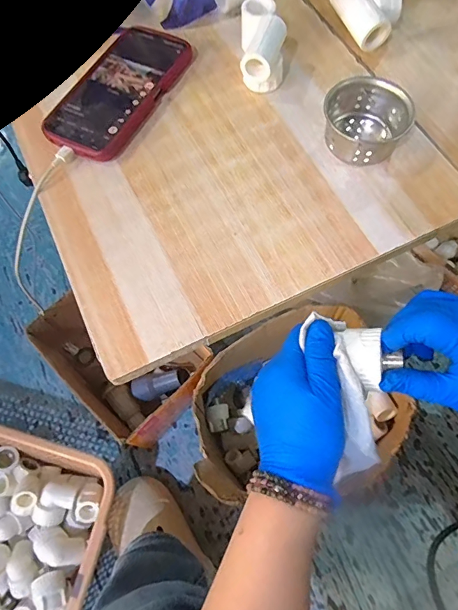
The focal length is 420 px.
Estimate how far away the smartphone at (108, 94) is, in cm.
41.8
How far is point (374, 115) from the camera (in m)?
0.354
